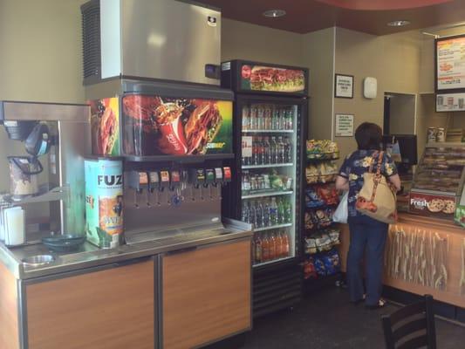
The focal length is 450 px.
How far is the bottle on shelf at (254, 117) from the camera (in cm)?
363.3
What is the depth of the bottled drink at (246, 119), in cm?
357.3
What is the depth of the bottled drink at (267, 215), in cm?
382.2
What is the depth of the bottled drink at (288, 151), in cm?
385.9
